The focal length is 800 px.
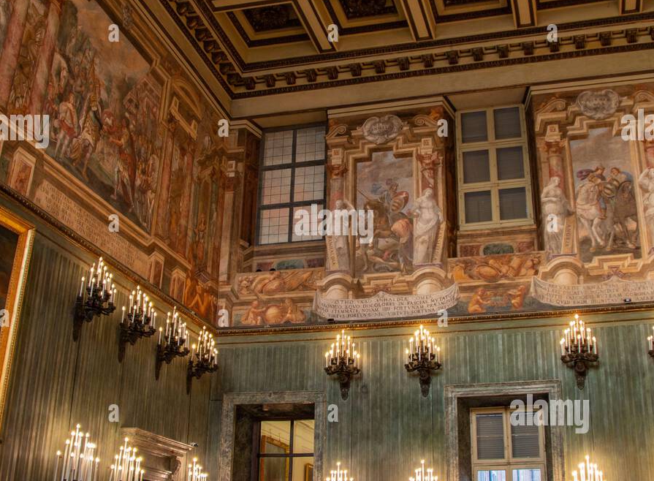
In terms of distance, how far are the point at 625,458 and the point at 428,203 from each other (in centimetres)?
532

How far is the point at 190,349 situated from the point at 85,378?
3030mm

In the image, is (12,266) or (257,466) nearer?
(12,266)

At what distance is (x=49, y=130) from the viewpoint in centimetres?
1020

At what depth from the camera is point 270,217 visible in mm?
15696

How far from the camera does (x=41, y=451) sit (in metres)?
9.23

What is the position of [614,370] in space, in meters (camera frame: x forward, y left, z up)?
(12.26, -4.47, -2.03)

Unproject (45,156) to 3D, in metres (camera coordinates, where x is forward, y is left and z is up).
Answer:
(10.04, 3.53, 1.05)

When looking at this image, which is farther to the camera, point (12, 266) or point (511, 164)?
point (511, 164)

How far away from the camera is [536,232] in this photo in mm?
14139

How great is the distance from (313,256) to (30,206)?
635 centimetres

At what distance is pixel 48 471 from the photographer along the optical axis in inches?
367

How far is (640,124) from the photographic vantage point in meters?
13.9

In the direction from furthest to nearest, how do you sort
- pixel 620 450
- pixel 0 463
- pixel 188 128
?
pixel 188 128 > pixel 620 450 > pixel 0 463

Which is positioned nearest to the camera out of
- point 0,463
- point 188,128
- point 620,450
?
point 0,463

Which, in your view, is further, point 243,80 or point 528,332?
point 243,80

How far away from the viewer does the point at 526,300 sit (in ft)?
43.0

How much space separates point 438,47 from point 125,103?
20.1ft

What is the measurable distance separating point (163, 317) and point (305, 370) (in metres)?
2.65

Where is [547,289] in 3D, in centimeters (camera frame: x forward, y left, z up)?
(1306, -364, -80)

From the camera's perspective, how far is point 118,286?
1127 cm

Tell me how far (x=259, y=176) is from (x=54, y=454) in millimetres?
7844

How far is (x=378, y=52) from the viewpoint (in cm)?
1526
